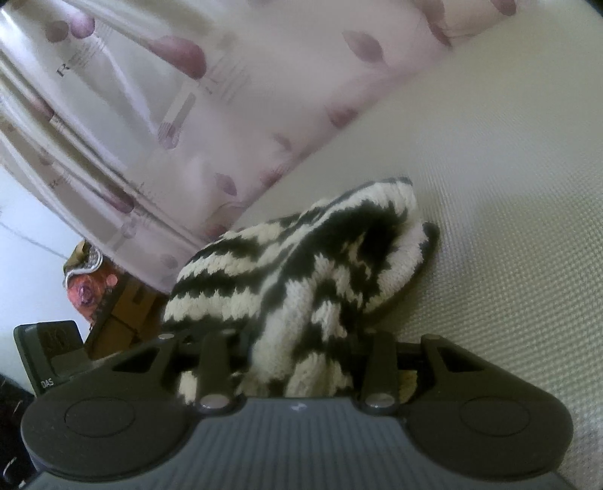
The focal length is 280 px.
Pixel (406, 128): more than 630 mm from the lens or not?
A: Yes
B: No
B
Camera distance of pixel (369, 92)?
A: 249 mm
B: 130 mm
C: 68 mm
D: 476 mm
D
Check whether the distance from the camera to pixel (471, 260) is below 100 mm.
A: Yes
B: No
B
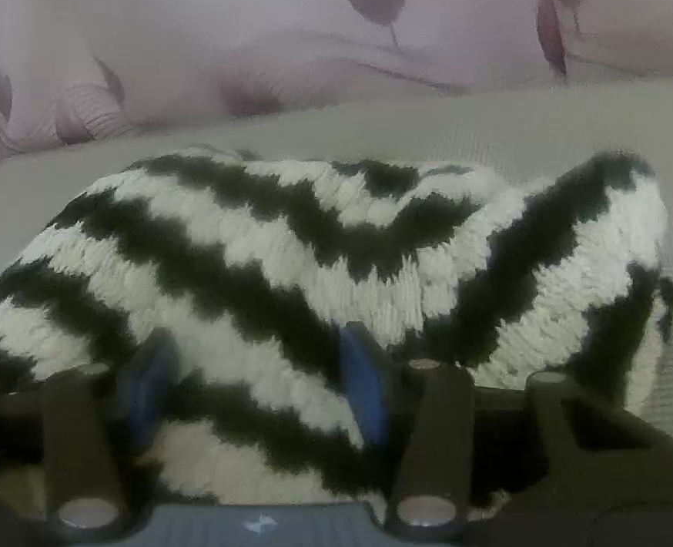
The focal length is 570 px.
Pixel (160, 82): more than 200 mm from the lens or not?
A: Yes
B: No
A
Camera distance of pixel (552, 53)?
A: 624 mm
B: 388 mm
B
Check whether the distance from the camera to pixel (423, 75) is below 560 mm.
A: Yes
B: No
A
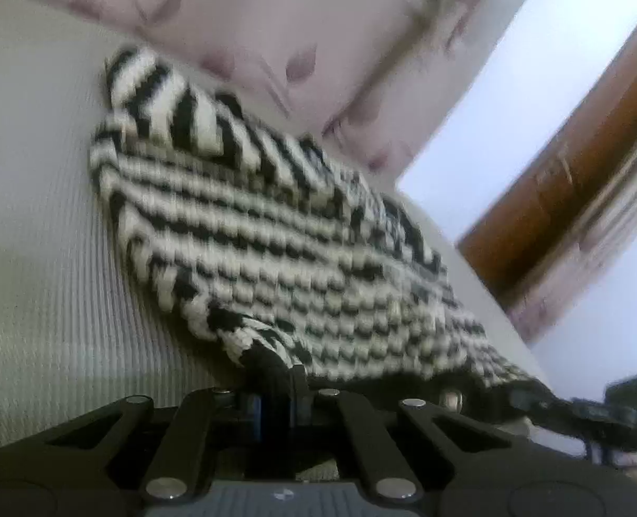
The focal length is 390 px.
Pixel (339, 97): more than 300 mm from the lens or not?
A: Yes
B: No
A
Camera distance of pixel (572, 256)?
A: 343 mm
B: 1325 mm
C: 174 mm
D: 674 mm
B
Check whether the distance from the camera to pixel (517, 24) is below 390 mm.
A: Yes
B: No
B
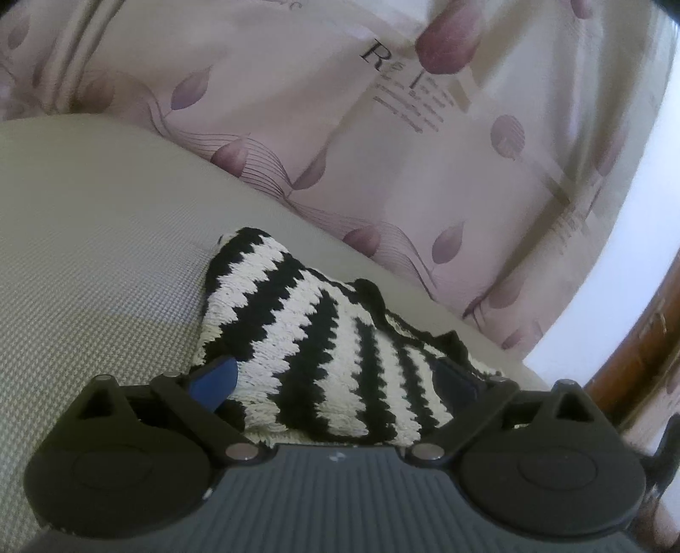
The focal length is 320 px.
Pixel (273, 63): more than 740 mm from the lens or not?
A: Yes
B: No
B
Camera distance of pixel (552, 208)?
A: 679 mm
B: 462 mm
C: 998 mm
B
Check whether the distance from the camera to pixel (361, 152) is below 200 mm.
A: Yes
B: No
B
